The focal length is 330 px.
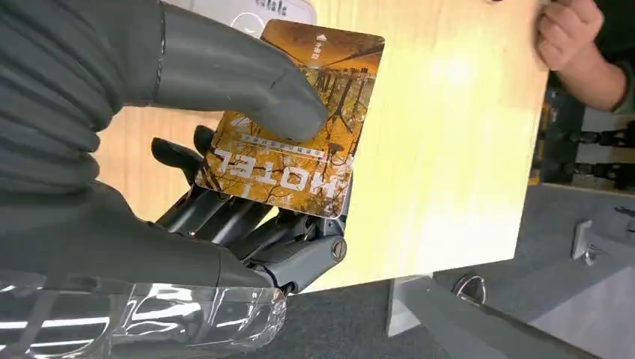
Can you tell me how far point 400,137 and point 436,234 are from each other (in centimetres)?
13.3

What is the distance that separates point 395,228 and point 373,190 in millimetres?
55

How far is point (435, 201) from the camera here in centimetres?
38.0

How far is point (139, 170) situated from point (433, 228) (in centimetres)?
31.4

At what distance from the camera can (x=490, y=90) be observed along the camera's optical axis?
0.41m

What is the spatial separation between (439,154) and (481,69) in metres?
0.12

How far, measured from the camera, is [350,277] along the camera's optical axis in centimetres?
31.8

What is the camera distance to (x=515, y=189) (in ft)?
1.57

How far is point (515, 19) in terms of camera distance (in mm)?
425

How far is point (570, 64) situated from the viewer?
0.47m

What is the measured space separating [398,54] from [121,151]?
25.8cm

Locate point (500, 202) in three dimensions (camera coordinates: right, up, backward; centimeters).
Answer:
(26.1, -2.9, -46.1)

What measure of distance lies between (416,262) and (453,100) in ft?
0.63

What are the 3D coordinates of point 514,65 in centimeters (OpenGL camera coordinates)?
(26.7, 15.9, -43.6)

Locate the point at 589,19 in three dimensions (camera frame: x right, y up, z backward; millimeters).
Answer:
(358, 214, -423)

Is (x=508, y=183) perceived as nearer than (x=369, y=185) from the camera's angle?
No

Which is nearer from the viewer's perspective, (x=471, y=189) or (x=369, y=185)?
(x=369, y=185)

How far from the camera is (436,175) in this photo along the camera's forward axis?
1.230 ft

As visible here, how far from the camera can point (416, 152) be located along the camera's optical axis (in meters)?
0.35

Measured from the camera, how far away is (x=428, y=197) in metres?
0.37
